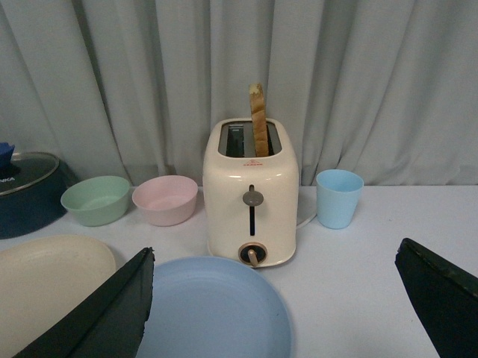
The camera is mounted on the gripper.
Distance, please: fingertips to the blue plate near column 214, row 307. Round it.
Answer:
About 12 in
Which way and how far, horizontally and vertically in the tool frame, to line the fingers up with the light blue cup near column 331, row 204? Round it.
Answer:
6 in right, 8 in down
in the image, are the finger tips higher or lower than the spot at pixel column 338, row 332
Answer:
Higher
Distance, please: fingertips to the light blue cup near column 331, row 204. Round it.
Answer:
About 16 in
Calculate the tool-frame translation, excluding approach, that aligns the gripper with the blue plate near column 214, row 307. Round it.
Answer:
2 in left, 10 in down
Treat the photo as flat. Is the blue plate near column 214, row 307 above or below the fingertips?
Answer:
Below
